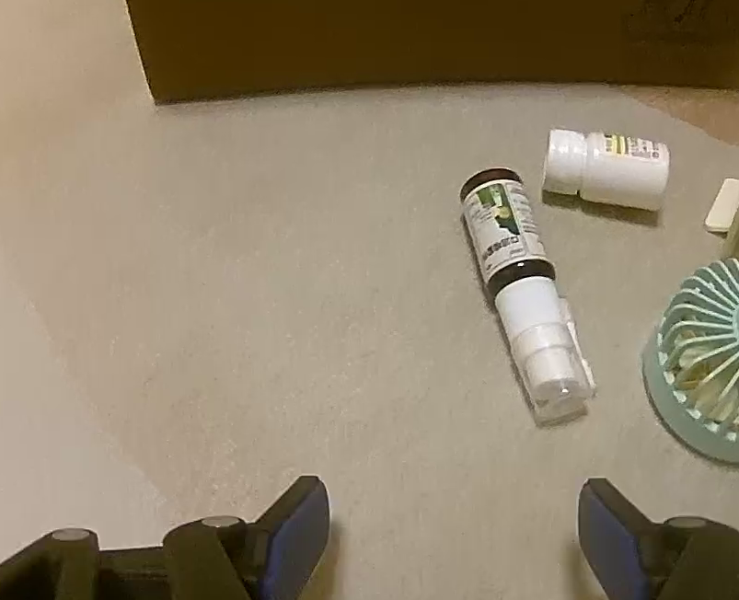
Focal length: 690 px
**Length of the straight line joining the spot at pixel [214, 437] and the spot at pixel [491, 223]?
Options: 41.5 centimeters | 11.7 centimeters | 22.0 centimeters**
11.7 centimeters

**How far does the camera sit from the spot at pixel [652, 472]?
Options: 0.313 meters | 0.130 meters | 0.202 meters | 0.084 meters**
0.202 meters

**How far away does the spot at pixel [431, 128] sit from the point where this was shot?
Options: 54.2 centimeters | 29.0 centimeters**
29.0 centimeters

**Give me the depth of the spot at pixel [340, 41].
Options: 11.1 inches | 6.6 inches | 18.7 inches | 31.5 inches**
11.1 inches

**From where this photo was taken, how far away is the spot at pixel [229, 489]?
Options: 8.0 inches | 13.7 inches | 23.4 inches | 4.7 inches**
8.0 inches

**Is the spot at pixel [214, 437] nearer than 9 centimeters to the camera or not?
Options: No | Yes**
No

